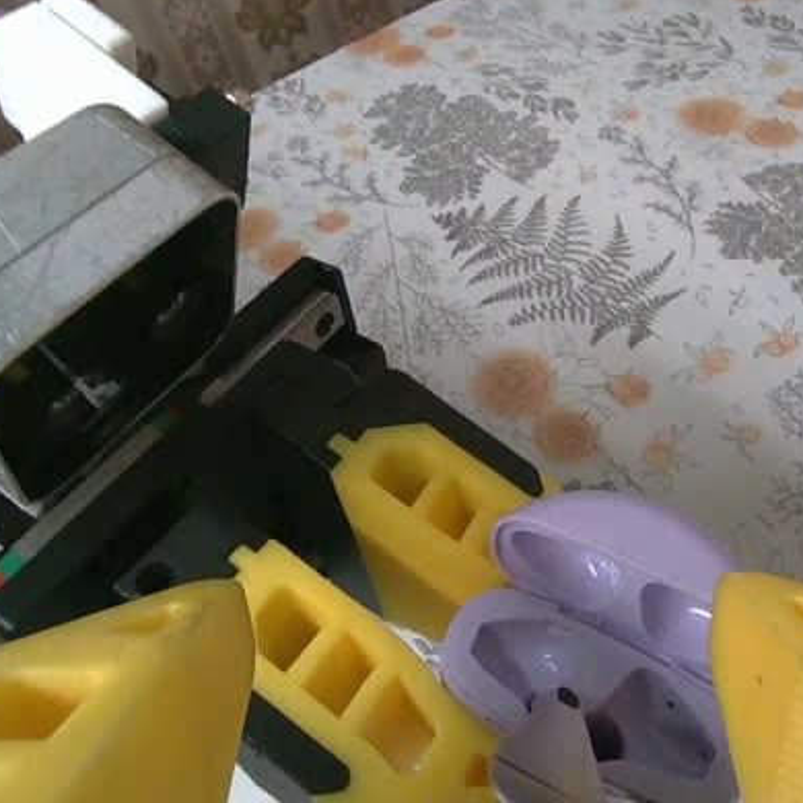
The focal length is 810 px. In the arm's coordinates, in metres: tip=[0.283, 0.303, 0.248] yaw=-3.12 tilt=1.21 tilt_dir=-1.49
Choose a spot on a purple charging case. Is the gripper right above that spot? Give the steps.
Purple charging case: pixel (604, 618)
Spot straight below the gripper: (513, 708)
Offset right in the image ≈ 0.015 m
Offset up in the image ≈ 0.014 m
Image right, in the arm's axes = (cos(yaw), sin(yaw)) = (cos(-3.12), sin(-3.12)) = (-1.000, -0.022)
Image up, in the arm's axes = (-sin(yaw), cos(yaw)) = (0.022, -1.000)
Move = offset right × image right + offset up × image up = 0.015 × (-1.000, -0.022) + 0.014 × (0.022, -1.000) = (-0.015, -0.014) m
Goal = tip + move = (0.283, 0.303) + (-0.015, -0.014) = (0.268, 0.289) m
Distance to move = √((-0.015)² + (-0.014)²) = 0.021 m
Lined up (within 0.02 m)? 0.021 ≥ 0.02, so no
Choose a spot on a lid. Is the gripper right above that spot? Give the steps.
Lid: pixel (618, 561)
Spot straight below the gripper: (513, 708)
Offset right in the image ≈ 0.018 m
Offset up in the image ≈ 0.017 m
Image right, in the arm's axes = (cos(yaw), sin(yaw)) = (cos(-3.12), sin(-3.12)) = (-1.000, -0.022)
Image up, in the arm's axes = (-sin(yaw), cos(yaw)) = (0.022, -1.000)
Move = offset right × image right + offset up × image up = 0.018 × (-1.000, -0.022) + 0.017 × (0.022, -1.000) = (-0.018, -0.017) m
Goal = tip + move = (0.283, 0.303) + (-0.018, -0.017) = (0.265, 0.286) m
Distance to move = √((-0.018)² + (-0.017)²) = 0.025 m
Lined up (within 0.02 m)? 0.025 ≥ 0.02, so no
